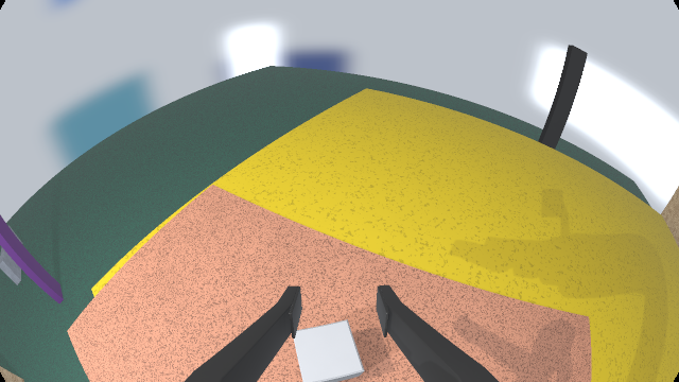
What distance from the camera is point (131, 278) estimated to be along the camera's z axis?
0.231 meters

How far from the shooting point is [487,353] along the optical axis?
0.185m

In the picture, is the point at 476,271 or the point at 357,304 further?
the point at 476,271

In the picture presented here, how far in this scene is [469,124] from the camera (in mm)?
658

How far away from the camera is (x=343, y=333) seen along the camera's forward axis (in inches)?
6.87

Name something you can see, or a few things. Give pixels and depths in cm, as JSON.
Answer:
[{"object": "block", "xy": [328, 353], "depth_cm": 16.0}]

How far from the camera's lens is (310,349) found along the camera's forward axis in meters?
0.163

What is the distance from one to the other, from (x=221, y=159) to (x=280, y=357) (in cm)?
206.2

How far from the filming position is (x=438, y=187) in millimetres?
409

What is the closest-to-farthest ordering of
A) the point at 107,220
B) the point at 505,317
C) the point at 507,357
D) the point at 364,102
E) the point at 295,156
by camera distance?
the point at 507,357 → the point at 505,317 → the point at 295,156 → the point at 364,102 → the point at 107,220

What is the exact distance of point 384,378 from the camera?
17.8 cm

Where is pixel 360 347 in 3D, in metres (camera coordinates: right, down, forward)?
(0.021, 0.157, 0.205)

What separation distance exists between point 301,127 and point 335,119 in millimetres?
101

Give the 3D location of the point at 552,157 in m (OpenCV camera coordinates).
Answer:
(0.682, -0.107, 0.549)

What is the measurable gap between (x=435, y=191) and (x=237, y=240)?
1.086 feet

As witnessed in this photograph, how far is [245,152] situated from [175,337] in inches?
80.02

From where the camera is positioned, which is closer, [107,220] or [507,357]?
[507,357]

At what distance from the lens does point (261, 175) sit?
0.421 m
